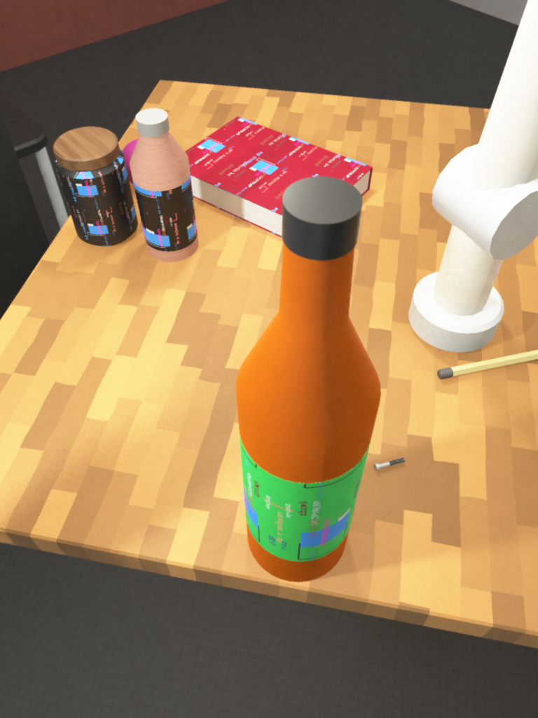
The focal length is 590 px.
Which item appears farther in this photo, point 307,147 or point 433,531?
point 307,147

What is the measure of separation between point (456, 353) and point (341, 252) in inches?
14.83

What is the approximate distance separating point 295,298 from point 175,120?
69.9cm

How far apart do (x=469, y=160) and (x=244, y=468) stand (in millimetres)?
307

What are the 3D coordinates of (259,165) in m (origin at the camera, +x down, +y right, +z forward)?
(-0.236, -0.012, 0.718)

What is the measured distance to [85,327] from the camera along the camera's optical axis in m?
0.590

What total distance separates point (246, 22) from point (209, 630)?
2.812 m

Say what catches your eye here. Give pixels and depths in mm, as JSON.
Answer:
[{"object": "bottle", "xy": [307, 393], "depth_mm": 271}, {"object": "jar", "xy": [96, 185], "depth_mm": 604}]

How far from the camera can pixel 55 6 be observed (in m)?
2.569

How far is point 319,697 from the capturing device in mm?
1035

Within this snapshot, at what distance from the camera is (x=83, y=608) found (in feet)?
3.714

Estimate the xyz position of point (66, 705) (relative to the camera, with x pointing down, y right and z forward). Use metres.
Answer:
(0.603, -0.353, 1.029)

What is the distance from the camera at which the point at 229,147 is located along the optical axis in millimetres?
743

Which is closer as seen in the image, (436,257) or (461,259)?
(461,259)

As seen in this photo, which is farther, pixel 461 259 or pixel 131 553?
pixel 461 259

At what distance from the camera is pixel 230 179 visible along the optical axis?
0.698 metres

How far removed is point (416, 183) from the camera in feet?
2.449

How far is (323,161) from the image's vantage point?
0.722m
